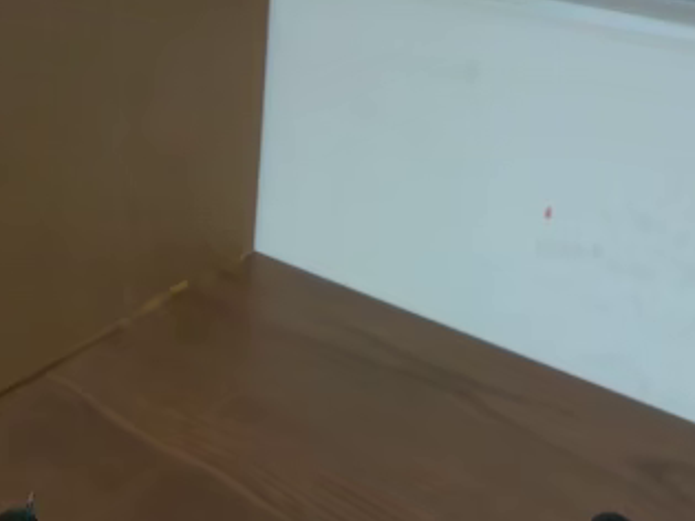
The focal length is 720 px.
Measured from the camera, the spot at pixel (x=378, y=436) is 64.6cm away.
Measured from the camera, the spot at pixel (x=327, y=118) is 81.1cm away.
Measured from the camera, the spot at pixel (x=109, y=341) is 72.5cm away.
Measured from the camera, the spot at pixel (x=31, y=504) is 52.7cm away.
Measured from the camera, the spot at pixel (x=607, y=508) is 60.1cm away.
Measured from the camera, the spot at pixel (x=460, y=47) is 71.5cm away.
